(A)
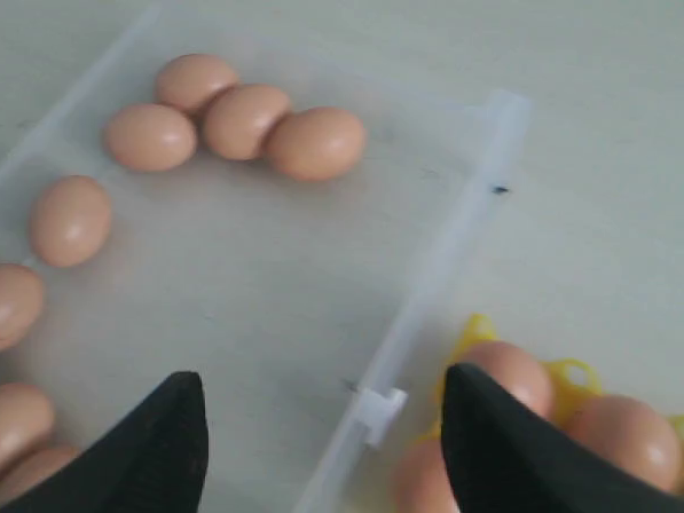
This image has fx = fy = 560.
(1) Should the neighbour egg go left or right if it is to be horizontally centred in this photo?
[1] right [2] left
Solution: 1
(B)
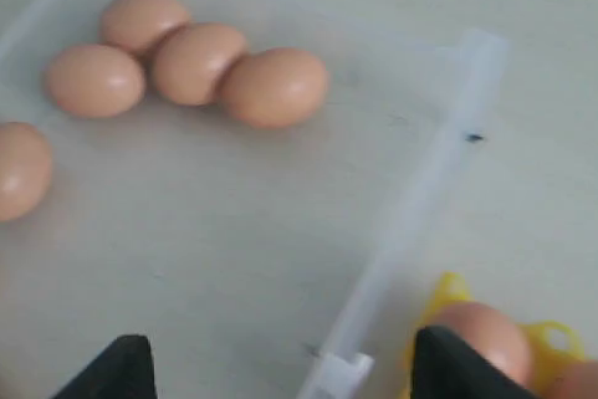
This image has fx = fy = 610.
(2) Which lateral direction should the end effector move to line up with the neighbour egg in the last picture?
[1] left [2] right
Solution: 1
